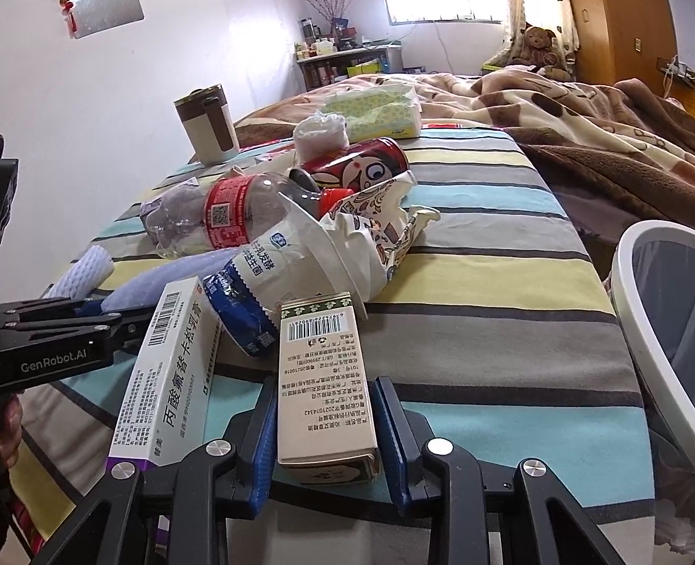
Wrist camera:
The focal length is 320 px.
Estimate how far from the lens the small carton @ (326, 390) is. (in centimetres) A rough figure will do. Looks like 10 centimetres.
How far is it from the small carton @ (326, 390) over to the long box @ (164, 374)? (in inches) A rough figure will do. Just about 3 inches.
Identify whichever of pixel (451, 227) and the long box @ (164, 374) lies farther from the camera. Probably pixel (451, 227).
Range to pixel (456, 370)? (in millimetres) Roughly 131 millimetres from the viewpoint.
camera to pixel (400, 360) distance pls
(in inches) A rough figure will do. The depth is 6 inches.
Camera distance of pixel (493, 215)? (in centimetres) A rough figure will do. 22 centimetres from the camera.
